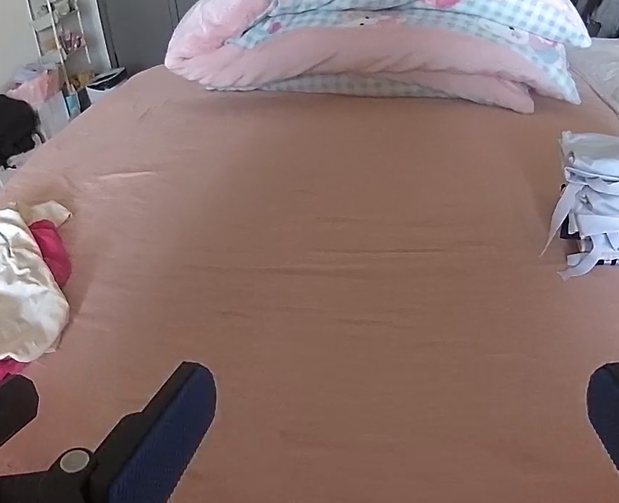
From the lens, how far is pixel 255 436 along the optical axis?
38.8 cm

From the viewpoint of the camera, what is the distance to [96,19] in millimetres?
2564

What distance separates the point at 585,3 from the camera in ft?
5.721

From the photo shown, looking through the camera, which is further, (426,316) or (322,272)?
(322,272)

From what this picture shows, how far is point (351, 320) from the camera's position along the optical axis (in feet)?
1.574

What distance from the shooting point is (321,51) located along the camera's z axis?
34.13 inches

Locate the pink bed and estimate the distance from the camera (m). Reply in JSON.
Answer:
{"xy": [392, 254], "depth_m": 0.552}

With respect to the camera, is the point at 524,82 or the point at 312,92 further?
the point at 312,92

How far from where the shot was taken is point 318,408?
40.3cm

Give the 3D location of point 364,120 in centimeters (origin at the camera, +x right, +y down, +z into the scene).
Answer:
(10.6, -26.4, 86.8)

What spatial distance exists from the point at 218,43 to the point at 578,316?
89.9 centimetres

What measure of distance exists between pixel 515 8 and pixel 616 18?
171.1 cm

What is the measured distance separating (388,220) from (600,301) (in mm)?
301

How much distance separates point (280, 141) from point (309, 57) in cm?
20.3

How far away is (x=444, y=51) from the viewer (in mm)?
788

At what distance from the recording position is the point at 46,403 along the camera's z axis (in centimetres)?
44.4

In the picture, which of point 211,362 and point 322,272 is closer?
point 211,362

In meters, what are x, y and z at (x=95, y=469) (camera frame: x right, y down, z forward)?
(-0.045, 0.043, 0.075)

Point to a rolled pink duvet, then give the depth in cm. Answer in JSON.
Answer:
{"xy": [377, 30], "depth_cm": 82.0}
